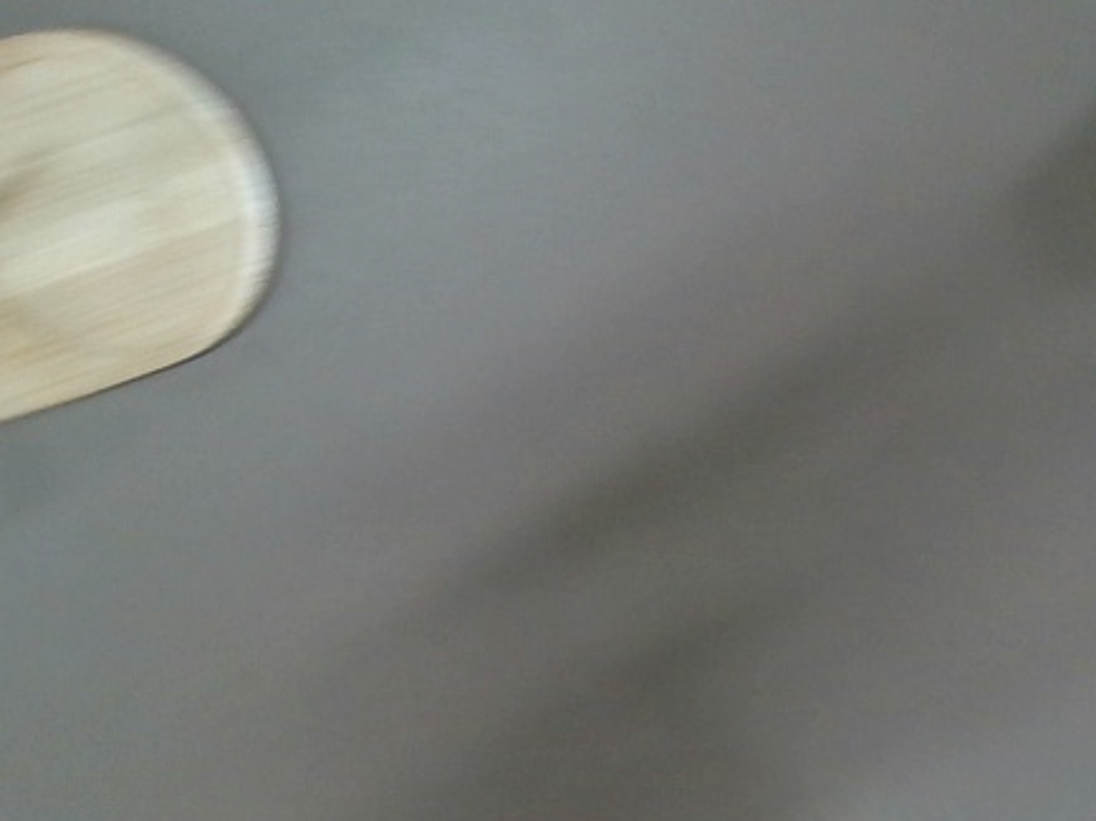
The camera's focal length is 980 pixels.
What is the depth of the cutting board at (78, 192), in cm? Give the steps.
Physical size ≈ 15.0 cm
Endpoints: (78, 31), (78, 397)
Size in the image = 397 − 31 = 366 px
Distance from the camera = focal length × physical size ÷ size in the image = 980 × 15.0 ÷ 366 = 40.2 cm
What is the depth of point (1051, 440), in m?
0.53
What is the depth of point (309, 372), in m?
0.45
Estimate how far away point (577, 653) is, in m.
0.52
